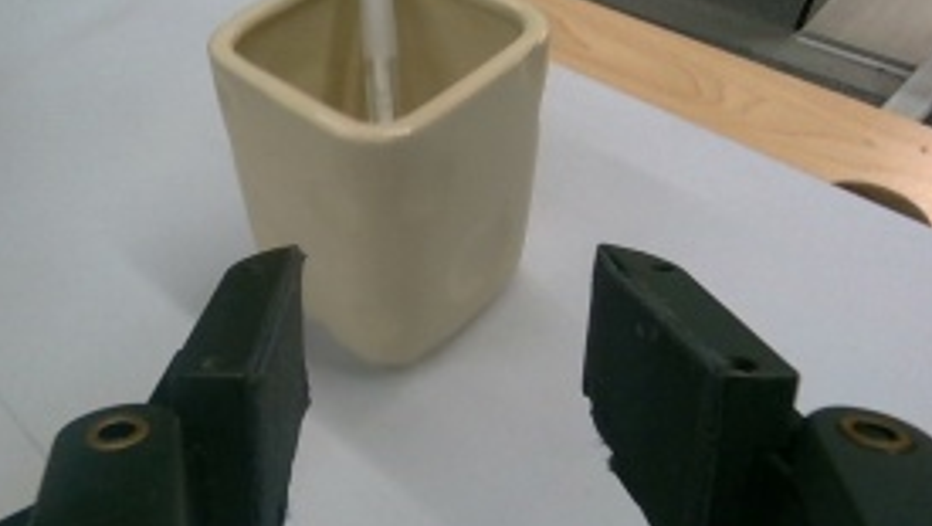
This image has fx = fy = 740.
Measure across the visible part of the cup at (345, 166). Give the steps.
Physical size ≈ 9.8 cm
Edge pixels: (241, 194), (540, 117)
Size in pixels = √((540 − 241)² + (194 − 117)²) = 309 px
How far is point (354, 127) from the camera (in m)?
0.182
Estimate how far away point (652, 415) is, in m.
0.084
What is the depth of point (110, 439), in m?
0.069
